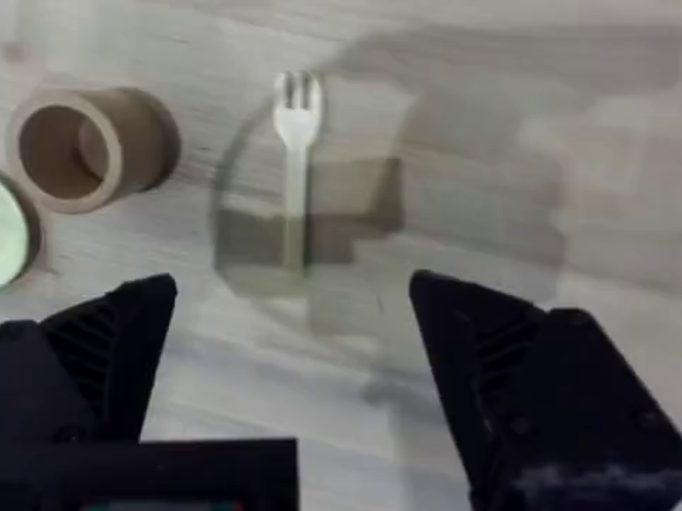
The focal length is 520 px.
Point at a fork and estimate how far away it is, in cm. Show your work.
Position in the image: (300, 90)
Edge pixels: (299, 71), (299, 271)
Size in the image = 271 − 71 = 200 px
Real size ≈ 11.0 cm
Depth = focal length × real size ÷ size in the image = 520 × 11.0 ÷ 200 = 28.6 cm
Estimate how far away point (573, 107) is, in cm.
26.2
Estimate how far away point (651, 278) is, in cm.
28.1
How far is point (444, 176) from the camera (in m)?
0.279
